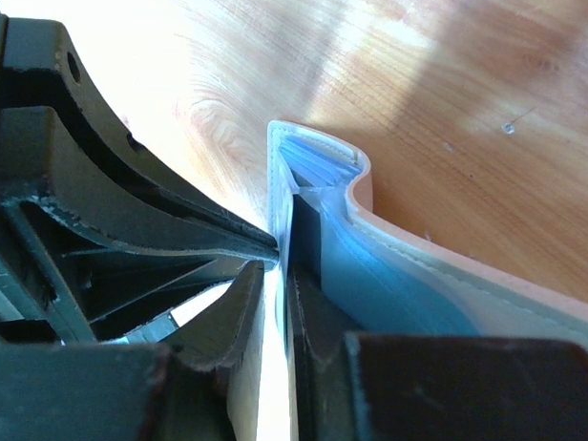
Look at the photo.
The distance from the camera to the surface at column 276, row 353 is 21.7 cm.
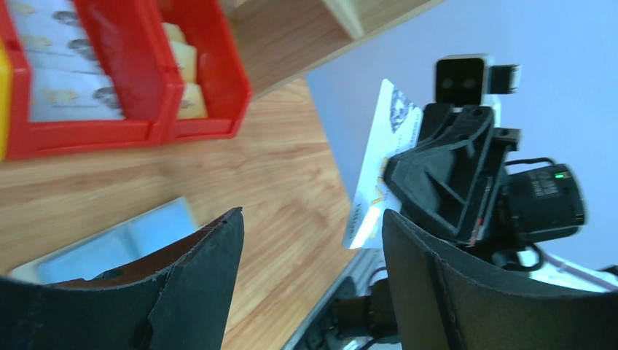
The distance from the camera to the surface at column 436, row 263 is 8.5 cm.
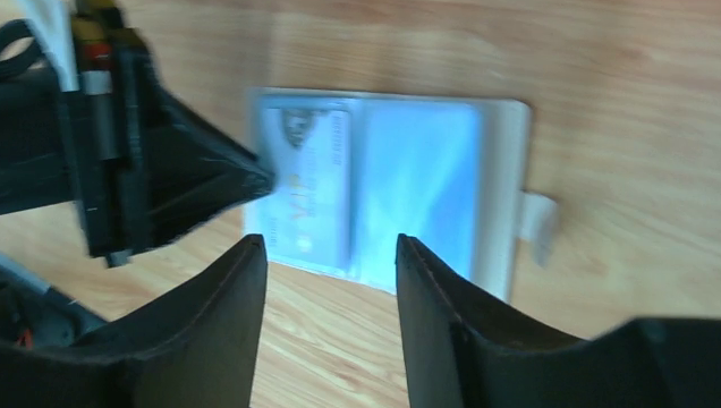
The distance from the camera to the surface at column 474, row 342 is 7.0 cm.
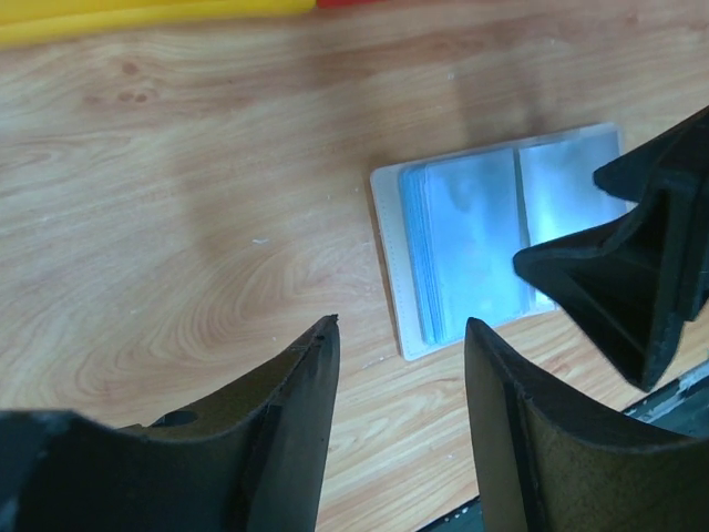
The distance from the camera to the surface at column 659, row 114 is 29.2 cm.
